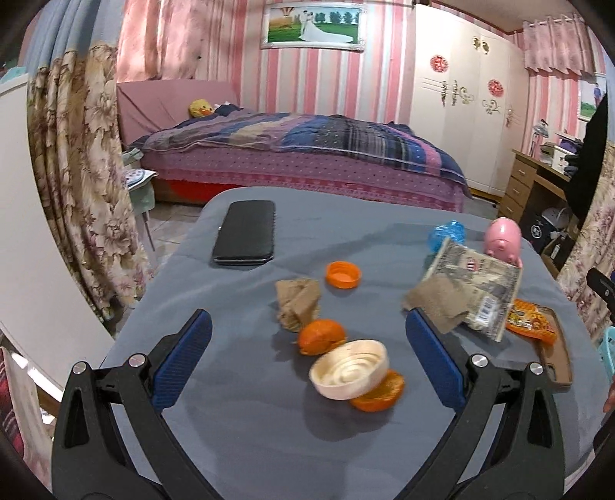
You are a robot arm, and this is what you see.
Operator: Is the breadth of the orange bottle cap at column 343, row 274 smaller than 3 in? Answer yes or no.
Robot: Yes
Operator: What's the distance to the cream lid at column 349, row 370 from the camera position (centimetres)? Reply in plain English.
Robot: The cream lid at column 349, row 370 appears at a camera distance of 16 cm.
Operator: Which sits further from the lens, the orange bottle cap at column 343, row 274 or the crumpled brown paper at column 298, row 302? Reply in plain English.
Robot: Of the crumpled brown paper at column 298, row 302 and the orange bottle cap at column 343, row 274, the more remote from the camera is the orange bottle cap.
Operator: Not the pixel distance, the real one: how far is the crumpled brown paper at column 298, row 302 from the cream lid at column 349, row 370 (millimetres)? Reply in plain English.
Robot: The vector from the crumpled brown paper at column 298, row 302 to the cream lid at column 349, row 370 has a length of 72 mm.
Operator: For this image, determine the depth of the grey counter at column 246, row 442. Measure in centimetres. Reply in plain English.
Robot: The distance between the lens and the grey counter at column 246, row 442 is 12 cm.
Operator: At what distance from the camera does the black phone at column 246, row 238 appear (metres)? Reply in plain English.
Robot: The z-distance from the camera to the black phone at column 246, row 238 is 0.32 m.
